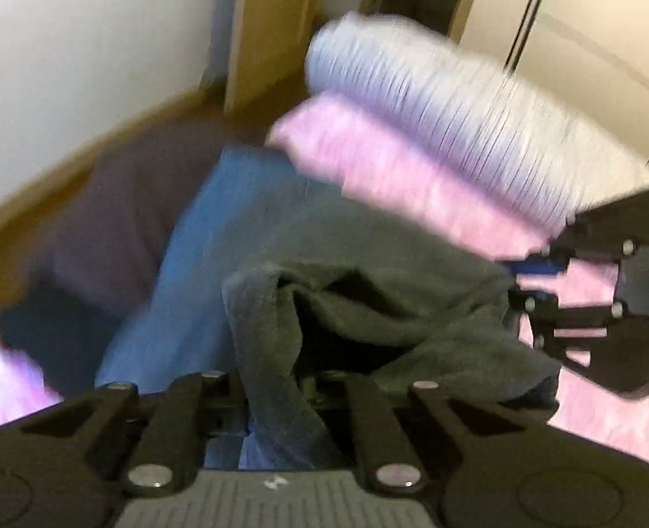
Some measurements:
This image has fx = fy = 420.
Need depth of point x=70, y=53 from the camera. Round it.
98 cm
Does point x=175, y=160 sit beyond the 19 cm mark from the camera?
Yes
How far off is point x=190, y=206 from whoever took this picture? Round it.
37 cm
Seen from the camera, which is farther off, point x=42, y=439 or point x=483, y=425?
Point x=483, y=425
